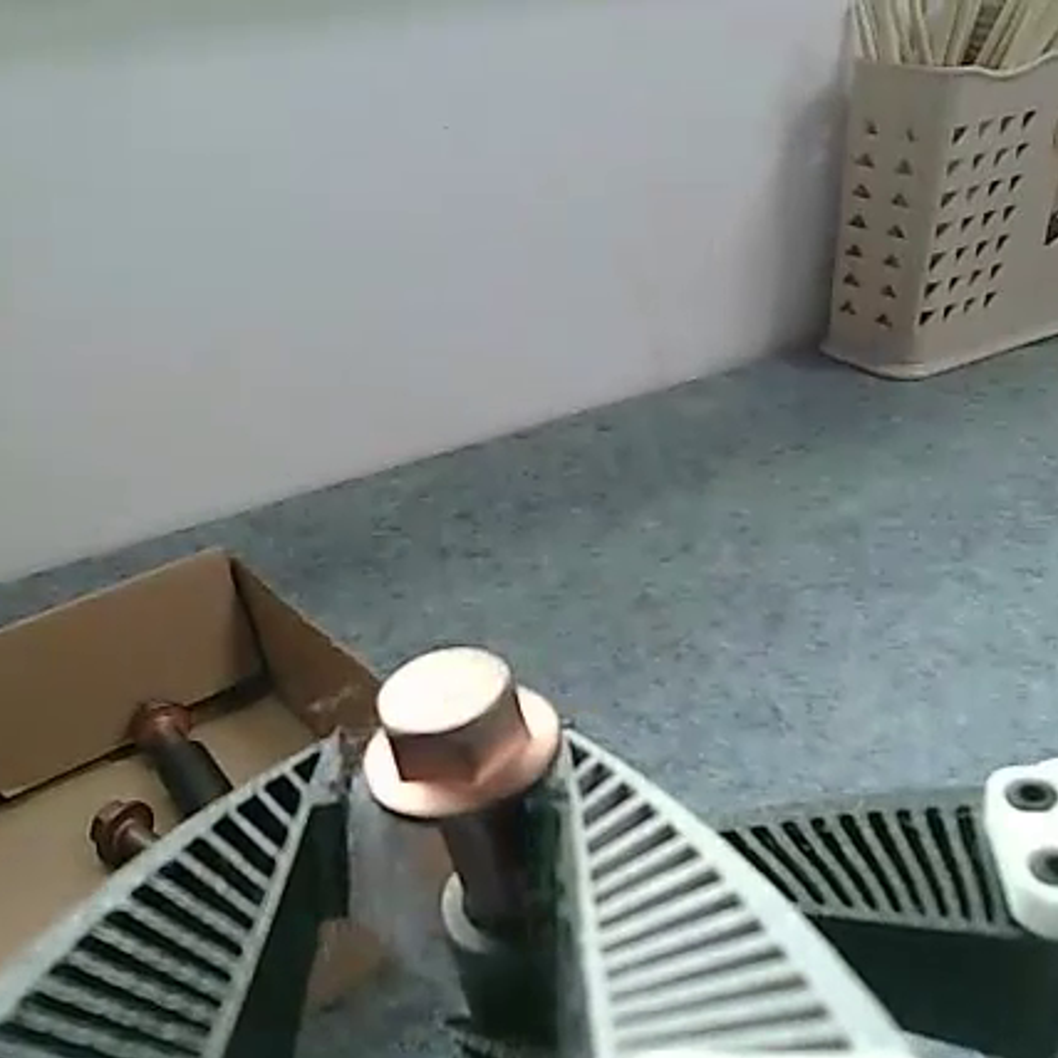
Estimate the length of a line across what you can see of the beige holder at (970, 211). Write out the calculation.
Real size: about 15.3 cm
Opposite edges: (960, 361), (993, 71)
Size in pixels = sqrt((993 - 960)^2 + (361 - 71)^2) = 292 px
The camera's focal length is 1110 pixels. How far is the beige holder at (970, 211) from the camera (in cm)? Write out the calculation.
Distance from the camera = focal length * real size / size in pixels = 1110 * 15.3 / 292 = 58.2 cm
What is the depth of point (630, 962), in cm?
8.6
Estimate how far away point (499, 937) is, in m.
0.124
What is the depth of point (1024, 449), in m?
0.542
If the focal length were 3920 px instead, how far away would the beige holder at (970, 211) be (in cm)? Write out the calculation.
Distance from the camera = focal length * real size / size in pixels = 3920 * 15.3 / 292 = 205.4 cm
